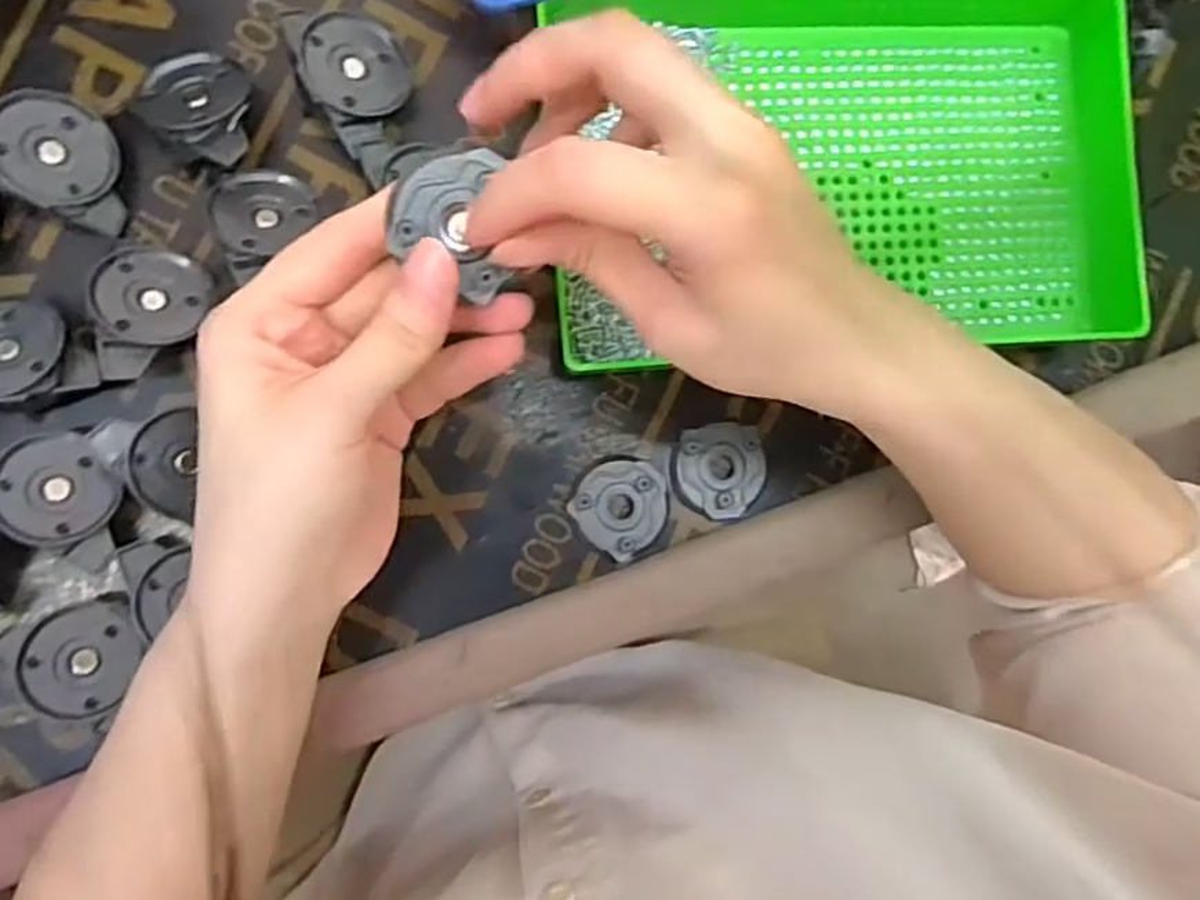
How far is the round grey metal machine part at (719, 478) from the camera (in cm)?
36.4
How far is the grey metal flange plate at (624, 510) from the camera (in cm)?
35.9
